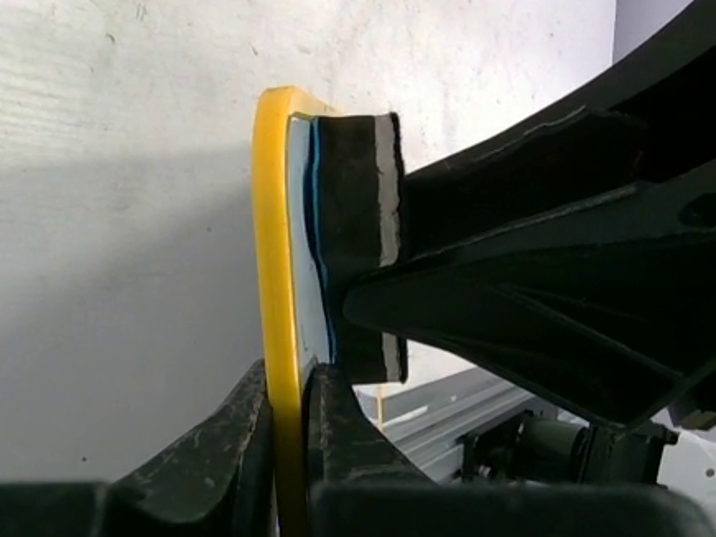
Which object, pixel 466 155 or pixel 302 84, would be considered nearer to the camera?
pixel 466 155

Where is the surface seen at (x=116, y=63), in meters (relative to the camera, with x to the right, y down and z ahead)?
(-0.098, -0.083, 0.260)

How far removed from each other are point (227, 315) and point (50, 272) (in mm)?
96

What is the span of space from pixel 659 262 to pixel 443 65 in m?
0.362

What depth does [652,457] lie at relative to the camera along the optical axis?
51.5 centimetres

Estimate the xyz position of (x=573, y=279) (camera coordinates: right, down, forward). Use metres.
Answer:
(0.047, 0.003, 0.144)

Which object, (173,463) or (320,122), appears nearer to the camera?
(173,463)

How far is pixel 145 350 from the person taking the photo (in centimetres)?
27.9

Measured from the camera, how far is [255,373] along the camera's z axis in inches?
5.18

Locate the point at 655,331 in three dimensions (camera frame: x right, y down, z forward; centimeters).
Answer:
(6.8, 1.5, 15.1)

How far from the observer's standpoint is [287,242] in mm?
112

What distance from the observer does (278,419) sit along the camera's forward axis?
11.3cm

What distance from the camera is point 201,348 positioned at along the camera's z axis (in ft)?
1.002

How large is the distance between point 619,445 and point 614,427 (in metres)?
0.412

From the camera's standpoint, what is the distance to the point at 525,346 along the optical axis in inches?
6.37

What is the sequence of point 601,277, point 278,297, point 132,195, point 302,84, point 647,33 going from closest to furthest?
point 278,297
point 601,277
point 132,195
point 302,84
point 647,33

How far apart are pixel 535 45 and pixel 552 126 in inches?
18.87

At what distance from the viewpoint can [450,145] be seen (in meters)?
0.485

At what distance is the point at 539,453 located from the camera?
22.94 inches

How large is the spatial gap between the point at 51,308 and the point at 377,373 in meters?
0.145

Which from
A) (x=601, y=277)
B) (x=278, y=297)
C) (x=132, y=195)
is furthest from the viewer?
(x=132, y=195)

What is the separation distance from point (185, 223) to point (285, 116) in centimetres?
19.0

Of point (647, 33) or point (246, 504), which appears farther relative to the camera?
point (647, 33)
